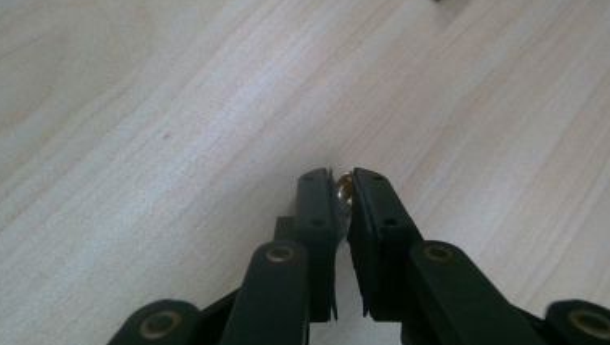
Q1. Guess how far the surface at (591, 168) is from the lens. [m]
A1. around 0.139 m

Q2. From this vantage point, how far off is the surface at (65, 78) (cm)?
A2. around 10.1 cm

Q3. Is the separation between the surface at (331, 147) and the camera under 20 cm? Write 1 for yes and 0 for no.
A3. 1

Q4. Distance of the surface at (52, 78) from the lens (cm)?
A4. around 10.1 cm

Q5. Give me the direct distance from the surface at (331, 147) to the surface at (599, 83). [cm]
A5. around 12.3 cm

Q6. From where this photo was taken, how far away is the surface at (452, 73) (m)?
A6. around 0.131 m

